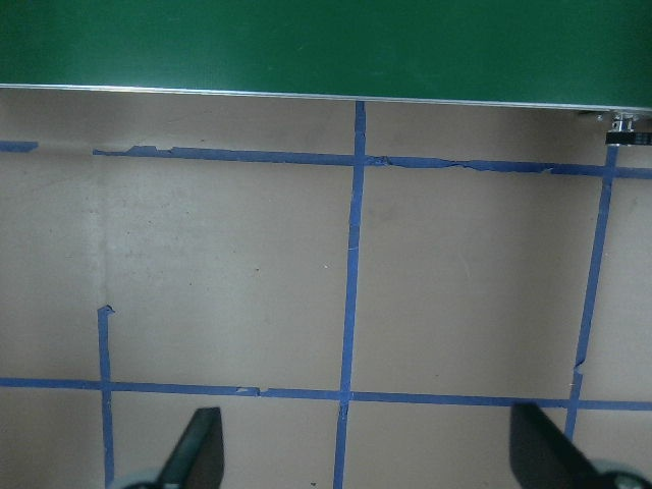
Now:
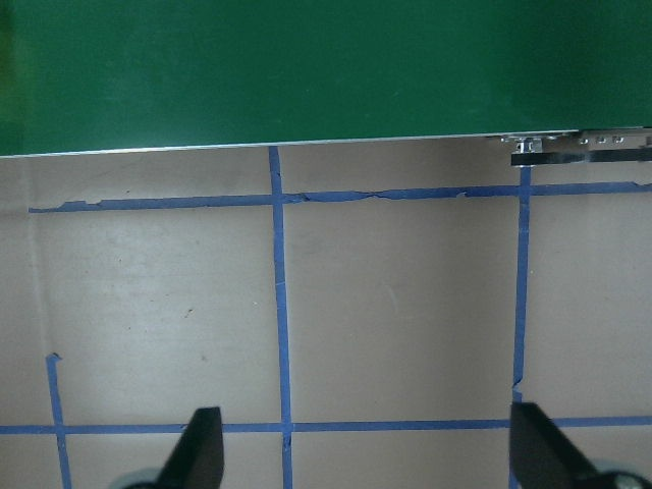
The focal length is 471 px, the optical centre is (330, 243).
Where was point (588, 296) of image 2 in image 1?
out of view
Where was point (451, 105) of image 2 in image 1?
[568, 73]
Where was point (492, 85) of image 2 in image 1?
[611, 56]
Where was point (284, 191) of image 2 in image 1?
[367, 152]
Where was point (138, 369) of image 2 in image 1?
[195, 327]
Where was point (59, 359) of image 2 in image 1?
[112, 312]
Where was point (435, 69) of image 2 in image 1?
[556, 35]
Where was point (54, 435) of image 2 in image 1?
[99, 391]
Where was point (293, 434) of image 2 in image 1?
[351, 403]
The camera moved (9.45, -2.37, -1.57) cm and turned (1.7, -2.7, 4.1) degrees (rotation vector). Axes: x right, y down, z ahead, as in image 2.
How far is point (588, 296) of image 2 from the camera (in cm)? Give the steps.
In image 1: out of view, so can't triangulate
Depth by eye: about 46.5 cm
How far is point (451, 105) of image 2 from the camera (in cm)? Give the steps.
In image 1: (568, 73)
Lens distortion: small
Without the rotation = (568, 73) rotated by (-1.7, 2.7, -4.1) degrees = (581, 67)
Disparity in x = 581 - 451 = 130 px
Pixels from centre = 581 - 330 = 251 px
Depth = (focal length * move right - pixels from centre * move ahead) / disparity = (471 * 9.45 - 251 * (-1.57)) / 130 = (4450.95 - (-394.07)) / 130 = 4845.02 / 130 = 37.3 cm
